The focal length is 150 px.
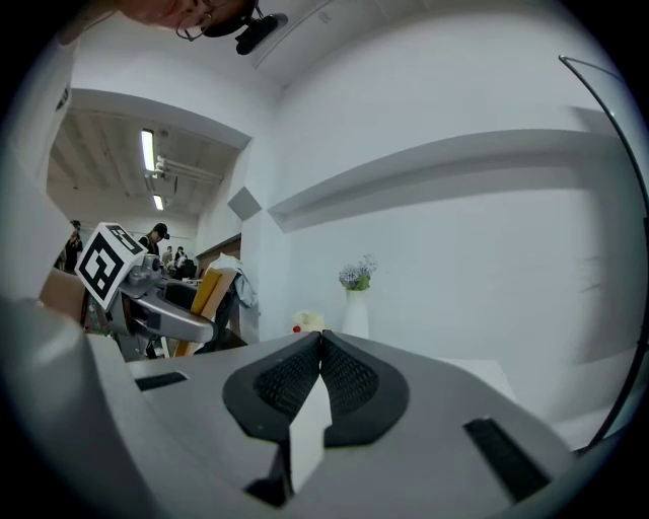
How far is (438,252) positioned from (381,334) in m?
0.424

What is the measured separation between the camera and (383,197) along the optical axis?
676 millimetres

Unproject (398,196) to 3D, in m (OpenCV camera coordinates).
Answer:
(0.331, -0.274, 0.632)

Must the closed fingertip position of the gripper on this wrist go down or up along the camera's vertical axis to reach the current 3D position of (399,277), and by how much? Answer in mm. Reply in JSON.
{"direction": "down", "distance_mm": 35}

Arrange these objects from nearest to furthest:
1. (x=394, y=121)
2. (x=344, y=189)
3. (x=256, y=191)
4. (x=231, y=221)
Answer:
(x=394, y=121) → (x=344, y=189) → (x=256, y=191) → (x=231, y=221)

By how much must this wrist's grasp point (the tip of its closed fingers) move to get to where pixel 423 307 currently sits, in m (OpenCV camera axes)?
(0.397, 0.151, 0.425)

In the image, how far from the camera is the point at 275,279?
1061mm

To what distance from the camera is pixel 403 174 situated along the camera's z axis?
615 mm

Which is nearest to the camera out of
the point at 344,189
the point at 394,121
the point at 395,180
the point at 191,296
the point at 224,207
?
the point at 191,296

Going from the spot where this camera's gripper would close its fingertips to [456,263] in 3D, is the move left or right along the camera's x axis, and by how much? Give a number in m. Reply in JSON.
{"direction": "right", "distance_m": 0.498}

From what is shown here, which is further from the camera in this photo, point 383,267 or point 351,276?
point 383,267

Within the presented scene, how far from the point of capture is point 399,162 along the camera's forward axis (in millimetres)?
539

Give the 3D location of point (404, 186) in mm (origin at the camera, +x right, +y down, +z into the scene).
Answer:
(357, -320, 614)

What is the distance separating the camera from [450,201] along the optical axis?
48.9 centimetres

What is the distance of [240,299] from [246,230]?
2.121 feet

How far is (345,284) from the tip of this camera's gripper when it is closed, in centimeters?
39.5

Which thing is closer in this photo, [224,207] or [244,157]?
[244,157]

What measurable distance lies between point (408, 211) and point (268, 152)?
113.5cm

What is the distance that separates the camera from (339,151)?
0.657 m

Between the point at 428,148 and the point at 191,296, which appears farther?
the point at 428,148

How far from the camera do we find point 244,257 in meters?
1.144

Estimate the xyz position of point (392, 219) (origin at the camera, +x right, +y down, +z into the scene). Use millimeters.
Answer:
(303, -166, 644)

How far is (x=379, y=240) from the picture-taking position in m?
0.678

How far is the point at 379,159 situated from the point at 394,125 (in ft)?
0.575

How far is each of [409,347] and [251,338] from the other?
40.92 inches

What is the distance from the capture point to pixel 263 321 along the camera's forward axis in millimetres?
969

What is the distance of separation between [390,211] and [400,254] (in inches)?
8.02
